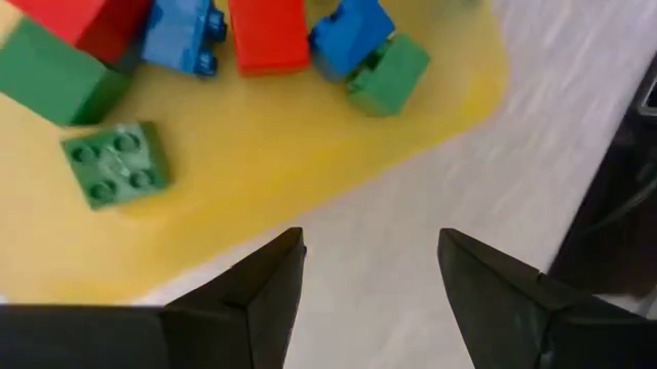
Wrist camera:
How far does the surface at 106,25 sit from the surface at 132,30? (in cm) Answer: 1.6 centimetres
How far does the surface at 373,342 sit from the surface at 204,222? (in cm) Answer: 13.4 centimetres
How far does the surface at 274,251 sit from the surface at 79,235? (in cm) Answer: 13.5 centimetres
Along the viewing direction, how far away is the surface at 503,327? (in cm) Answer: 7.0 centimetres
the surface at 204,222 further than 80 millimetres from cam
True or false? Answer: True
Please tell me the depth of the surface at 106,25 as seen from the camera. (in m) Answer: 0.111 metres
